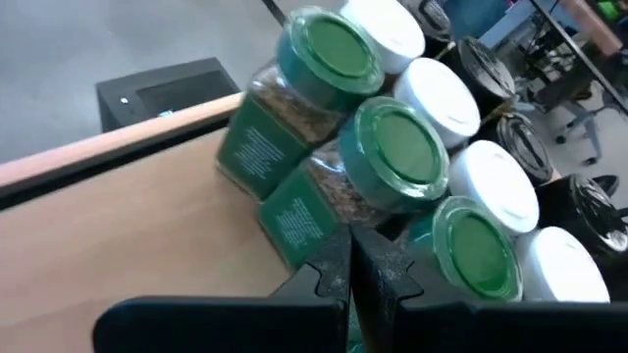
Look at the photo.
Q1. In Hebrew reading order, which of the green lid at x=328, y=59 or the green-lidded jar at x=454, y=238 would be read last?
A1. The green lid

Q2. If this photo were printed on thin paper and held up to a light, would the green lid look to the left or right of the green-lidded jar at x=454, y=238 when seen from the front?
A2. Left

